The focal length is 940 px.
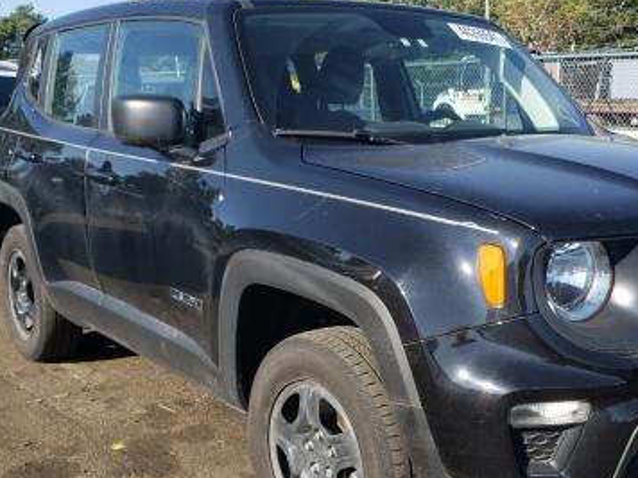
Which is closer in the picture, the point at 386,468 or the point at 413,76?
the point at 386,468

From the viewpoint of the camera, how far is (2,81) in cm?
921

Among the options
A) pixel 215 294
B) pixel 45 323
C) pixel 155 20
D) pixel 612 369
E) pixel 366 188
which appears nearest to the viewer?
pixel 612 369

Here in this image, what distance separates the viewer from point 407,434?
2.65m

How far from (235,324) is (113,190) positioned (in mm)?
1130

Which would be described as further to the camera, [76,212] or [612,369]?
[76,212]

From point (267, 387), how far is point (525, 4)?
196 ft

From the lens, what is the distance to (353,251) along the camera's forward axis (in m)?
2.83

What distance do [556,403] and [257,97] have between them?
1.70 metres

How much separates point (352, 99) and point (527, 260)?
4.74 feet

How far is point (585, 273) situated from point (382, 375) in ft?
2.14

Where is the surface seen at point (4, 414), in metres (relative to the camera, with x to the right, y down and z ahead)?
(-1.55, 0.87, 4.81)

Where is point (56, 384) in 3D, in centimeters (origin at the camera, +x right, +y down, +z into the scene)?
(-142, 80, 528)

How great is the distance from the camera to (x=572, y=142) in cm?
362

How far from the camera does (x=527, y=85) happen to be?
14.2 ft

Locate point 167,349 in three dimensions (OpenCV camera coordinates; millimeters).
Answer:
(-618, 459, 3939)

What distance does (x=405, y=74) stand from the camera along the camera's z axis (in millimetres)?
3993

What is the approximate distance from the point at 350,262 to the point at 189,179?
3.48 feet

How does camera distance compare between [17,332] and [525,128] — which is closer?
[525,128]

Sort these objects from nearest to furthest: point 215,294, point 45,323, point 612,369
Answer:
point 612,369
point 215,294
point 45,323

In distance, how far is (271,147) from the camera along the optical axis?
336 centimetres

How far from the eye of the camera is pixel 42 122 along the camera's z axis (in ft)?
16.9

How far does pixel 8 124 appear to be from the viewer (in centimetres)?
558
